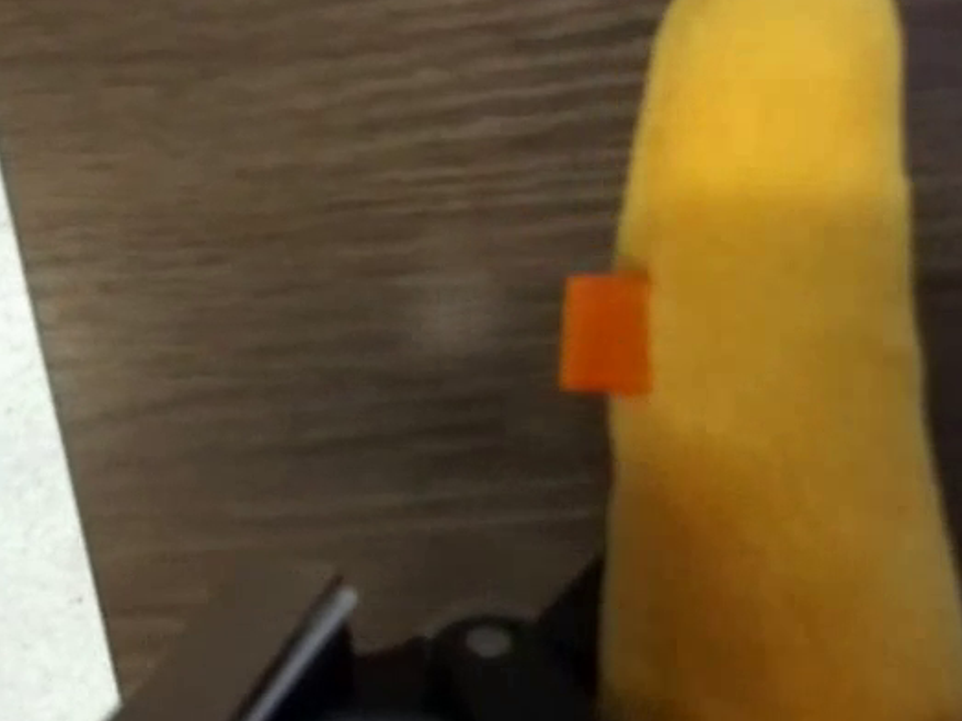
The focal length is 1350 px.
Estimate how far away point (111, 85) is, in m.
0.165
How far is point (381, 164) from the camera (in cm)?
16.2
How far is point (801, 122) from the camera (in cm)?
12.7
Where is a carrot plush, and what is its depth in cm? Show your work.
Pixel: (786, 626)
Edges: (612, 396), (920, 359)
Apparent size = sqrt((920 - 612)^2 + (396 - 359)^2) = 310 px
True size ≈ 3.0 cm
Depth = focal length * true size / apparent size = 1350 * 3.0 / 310 = 13.1 cm
